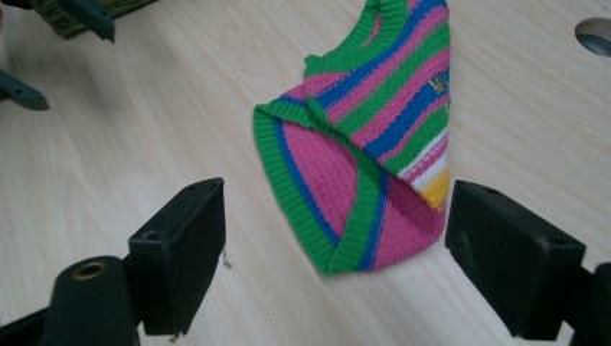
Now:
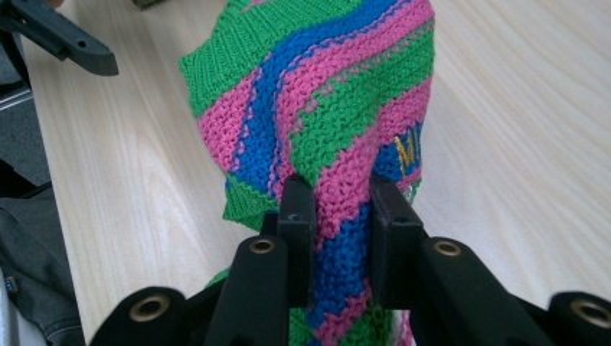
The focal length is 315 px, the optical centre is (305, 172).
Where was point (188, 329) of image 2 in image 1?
on the gripper
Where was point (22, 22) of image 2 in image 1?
moved
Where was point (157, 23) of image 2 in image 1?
[80, 50]
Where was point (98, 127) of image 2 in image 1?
[22, 141]
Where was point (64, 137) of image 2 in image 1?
out of view
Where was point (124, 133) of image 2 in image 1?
[46, 144]
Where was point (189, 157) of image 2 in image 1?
[103, 160]
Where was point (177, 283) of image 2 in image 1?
hidden
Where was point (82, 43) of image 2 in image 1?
moved
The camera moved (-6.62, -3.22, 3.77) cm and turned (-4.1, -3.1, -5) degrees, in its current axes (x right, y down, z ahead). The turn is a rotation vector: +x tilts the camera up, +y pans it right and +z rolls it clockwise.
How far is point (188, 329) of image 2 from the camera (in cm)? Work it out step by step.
Match in image 1: it moves with the camera, so can't triangulate
Depth ≈ 5.6 cm
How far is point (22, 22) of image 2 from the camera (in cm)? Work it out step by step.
Match in image 1: it moved, so can't triangulate
Depth ≈ 14.3 cm
